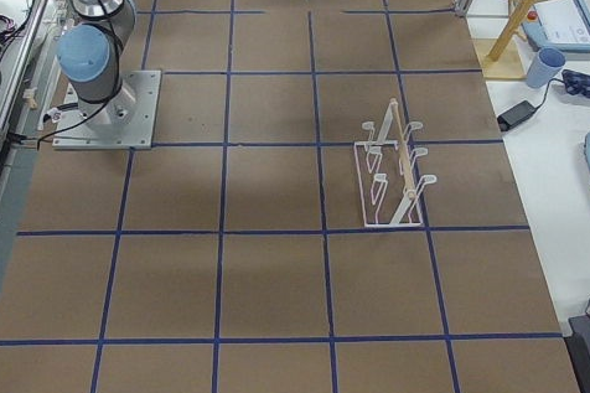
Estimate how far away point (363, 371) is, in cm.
91.2
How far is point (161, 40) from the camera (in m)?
1.358
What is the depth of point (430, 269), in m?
1.014
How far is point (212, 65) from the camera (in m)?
1.311
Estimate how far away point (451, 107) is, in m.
1.230
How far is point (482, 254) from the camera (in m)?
1.029
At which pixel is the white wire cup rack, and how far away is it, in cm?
(389, 194), 110.5 cm
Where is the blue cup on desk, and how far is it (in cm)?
(547, 62), 130.1 cm
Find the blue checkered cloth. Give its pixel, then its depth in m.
(576, 83), 1.319 m
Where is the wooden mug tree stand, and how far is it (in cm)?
(505, 56), 140.3 cm
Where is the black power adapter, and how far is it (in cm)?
(522, 110), 129.5 cm
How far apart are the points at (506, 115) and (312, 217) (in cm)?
65.5
